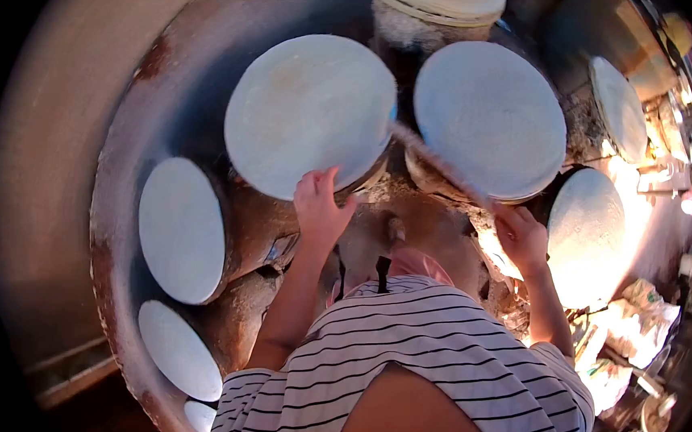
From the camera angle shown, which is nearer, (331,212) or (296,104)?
(331,212)

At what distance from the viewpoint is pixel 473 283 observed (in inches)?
48.02

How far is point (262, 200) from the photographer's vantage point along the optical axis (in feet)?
2.307

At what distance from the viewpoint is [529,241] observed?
0.310 meters

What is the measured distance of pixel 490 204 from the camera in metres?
0.377

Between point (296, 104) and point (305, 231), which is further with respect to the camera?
point (296, 104)

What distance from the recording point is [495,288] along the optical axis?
101.7 centimetres

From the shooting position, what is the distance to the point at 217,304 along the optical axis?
678 millimetres

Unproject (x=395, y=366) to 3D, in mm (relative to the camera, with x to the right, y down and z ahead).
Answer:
(43, 139, 194)

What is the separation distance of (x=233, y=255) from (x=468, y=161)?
536 millimetres

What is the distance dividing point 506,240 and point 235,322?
2.565ft

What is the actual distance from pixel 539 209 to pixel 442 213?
761 millimetres

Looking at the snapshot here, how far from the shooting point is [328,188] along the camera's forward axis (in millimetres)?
401

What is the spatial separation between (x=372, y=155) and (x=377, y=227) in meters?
0.836

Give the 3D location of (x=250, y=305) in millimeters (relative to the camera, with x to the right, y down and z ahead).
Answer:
(-351, 325, 812)

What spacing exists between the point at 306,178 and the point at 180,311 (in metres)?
0.548

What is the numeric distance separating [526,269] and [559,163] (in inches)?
11.82

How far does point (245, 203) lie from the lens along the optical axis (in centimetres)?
61.6

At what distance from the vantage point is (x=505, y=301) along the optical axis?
899mm

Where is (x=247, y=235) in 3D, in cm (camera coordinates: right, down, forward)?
(-25.4, 5.1, 60.4)
